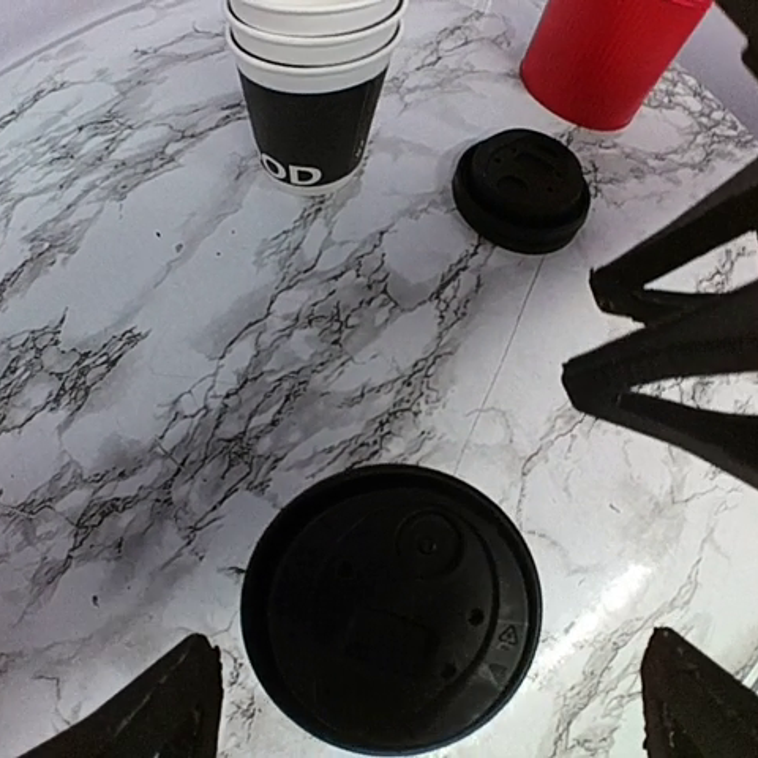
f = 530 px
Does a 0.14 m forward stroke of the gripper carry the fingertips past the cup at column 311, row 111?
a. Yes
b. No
b. No
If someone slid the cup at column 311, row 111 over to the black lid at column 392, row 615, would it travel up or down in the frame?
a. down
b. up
a. down
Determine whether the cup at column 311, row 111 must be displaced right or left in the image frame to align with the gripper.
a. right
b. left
a. right
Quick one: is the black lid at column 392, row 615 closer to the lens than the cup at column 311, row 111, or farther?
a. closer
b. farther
a. closer
